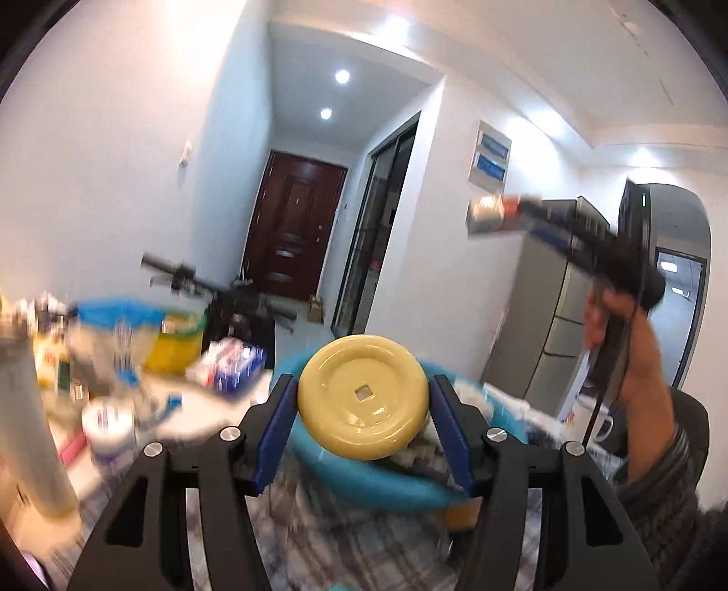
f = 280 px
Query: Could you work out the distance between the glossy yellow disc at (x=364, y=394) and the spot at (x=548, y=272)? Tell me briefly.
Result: Roughly 76.0 inches in a straight line.
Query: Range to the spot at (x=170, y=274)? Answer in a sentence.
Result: Its depth is about 22.7 inches.
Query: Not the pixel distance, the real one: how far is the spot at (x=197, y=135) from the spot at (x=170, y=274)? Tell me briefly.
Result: Straight line: 35.6 inches.
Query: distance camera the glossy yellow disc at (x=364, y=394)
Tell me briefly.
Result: 4.4 inches or so.
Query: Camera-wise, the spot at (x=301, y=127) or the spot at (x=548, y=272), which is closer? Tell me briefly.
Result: Closer: the spot at (x=548, y=272)
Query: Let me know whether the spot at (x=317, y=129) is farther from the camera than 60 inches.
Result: Yes.
